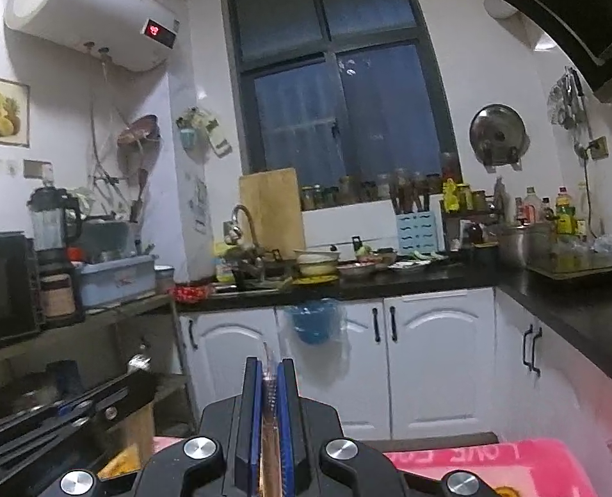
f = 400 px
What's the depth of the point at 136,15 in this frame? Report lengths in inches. The distance from the camera to the point at 136,15 is 56.4 in.
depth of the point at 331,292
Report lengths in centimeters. From the viewpoint of this photo, the point at 331,292 is 142.5 cm away.
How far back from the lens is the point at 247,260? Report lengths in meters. Measured from the camera, the point at 247,260 is 1.847 m away.
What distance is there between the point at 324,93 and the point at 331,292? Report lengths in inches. The distance of the point at 324,93 from the point at 331,292 is about 48.5 in.
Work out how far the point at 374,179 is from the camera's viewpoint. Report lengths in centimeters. The point at 374,179 lies at roughly 200.4 cm from the camera.
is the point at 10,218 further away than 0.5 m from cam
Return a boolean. true
